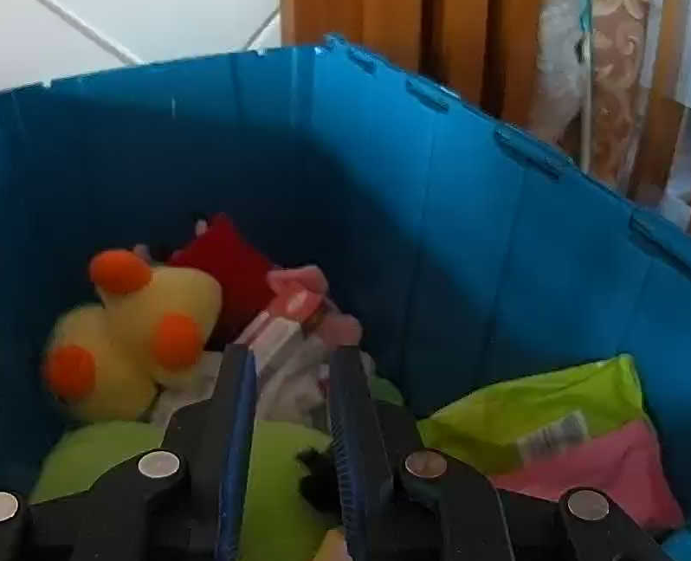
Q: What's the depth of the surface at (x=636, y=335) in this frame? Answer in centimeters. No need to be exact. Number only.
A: 24
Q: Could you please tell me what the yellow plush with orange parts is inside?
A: A blue bin
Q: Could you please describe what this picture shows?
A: A black two-fingered gripper reaches into a large blue bin holding colourful soft toys and a shiny green and pink package.
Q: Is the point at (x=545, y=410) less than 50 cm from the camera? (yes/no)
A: yes
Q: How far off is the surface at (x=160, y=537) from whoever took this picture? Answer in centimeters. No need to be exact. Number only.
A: 7
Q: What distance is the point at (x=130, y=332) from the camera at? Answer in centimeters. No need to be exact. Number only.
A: 38
